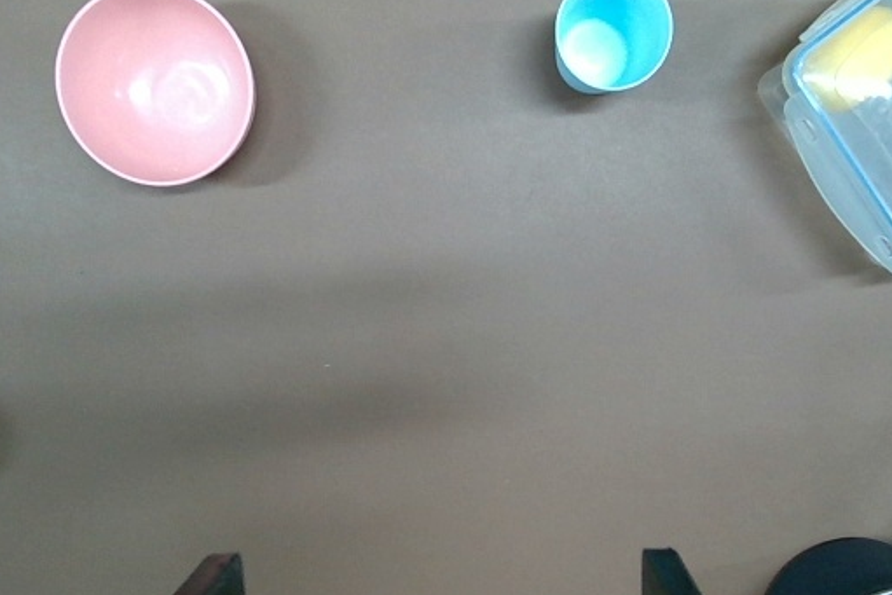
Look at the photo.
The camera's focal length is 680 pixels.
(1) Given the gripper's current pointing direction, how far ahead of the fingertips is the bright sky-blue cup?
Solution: It's 36.3 cm.
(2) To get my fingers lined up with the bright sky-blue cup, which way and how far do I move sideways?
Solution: 10.5 cm right or so.
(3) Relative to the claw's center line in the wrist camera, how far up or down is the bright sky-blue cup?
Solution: You need 24.0 cm up.
